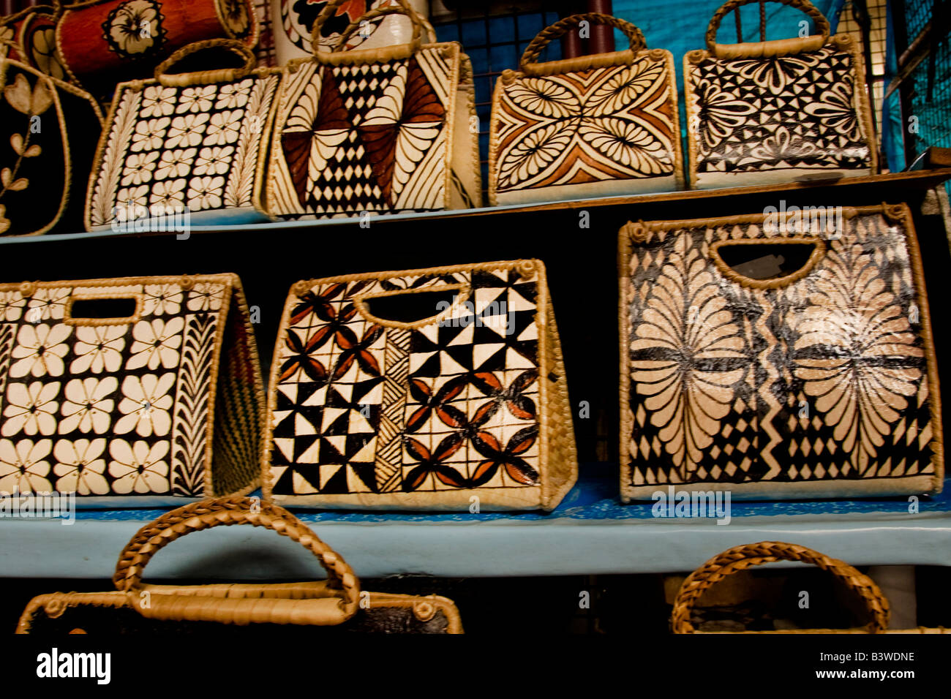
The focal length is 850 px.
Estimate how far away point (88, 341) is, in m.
0.936
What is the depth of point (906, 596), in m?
0.874
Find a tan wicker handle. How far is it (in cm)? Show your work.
Location: (228, 604)
Endpoints: (122, 553), (358, 585)
Span in the image = sqrt((358 - 122)^2 + (585 - 553)^2) = 238 px
Physical span: about 18.7 cm
Distance from the camera = focal length * physical span / span in the image = 850 * 18.7 / 238 = 66.8 cm
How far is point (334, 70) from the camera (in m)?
1.023
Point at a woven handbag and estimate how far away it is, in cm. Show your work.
Location: (233, 600)
Endpoints: (31, 600), (453, 604)
Span in the image = sqrt((453 - 31)^2 + (604 - 600)^2) = 422 px
Physical span: about 33.8 cm
Distance from the camera = focal length * physical span / span in the image = 850 * 33.8 / 422 = 68.1 cm
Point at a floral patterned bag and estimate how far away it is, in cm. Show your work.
Location: (777, 356)
Endpoints: (623, 338), (937, 376)
Span in the image = sqrt((937 - 623)^2 + (376 - 338)^2) = 316 px
Physical span: about 29.9 cm
Distance from the camera = focal length * physical span / span in the image = 850 * 29.9 / 316 = 80.4 cm
